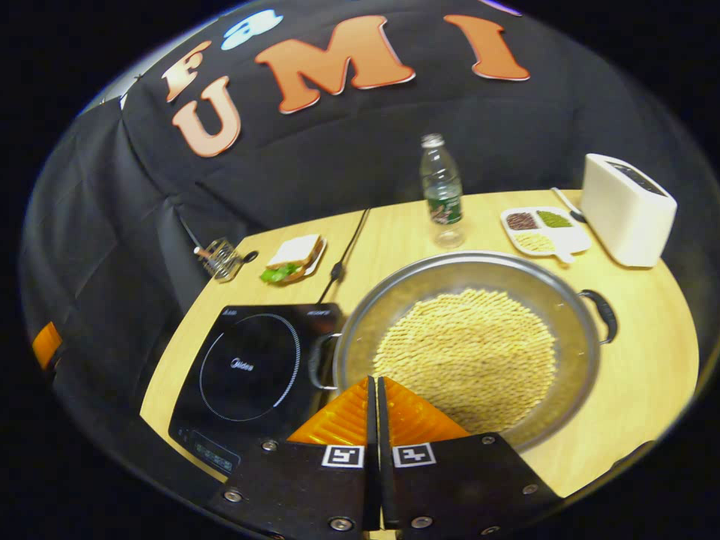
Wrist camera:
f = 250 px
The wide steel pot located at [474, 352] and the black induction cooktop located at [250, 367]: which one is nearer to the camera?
the wide steel pot

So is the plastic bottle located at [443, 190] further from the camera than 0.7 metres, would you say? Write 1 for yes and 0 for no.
0

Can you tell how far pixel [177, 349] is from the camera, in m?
0.410 metres

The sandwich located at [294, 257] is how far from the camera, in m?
0.473 metres

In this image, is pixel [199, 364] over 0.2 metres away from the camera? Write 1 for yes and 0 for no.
1

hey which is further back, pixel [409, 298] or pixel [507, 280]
pixel [409, 298]

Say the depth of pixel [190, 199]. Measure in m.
0.729 metres

